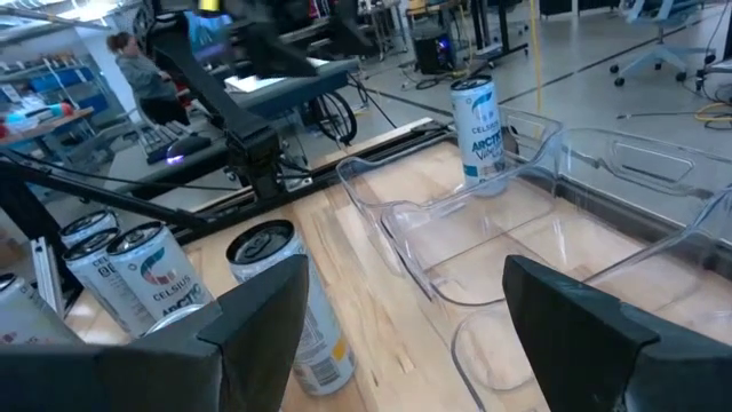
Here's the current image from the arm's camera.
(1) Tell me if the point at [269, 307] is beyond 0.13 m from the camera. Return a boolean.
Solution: False
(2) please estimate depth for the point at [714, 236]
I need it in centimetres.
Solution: 33.1 cm.
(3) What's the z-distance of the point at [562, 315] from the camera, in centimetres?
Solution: 7.9 cm.
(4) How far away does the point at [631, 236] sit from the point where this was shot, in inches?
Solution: 15.4 in.
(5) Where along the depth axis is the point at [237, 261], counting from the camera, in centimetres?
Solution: 26.7 cm.
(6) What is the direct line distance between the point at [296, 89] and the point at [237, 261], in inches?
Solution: 40.7 in.
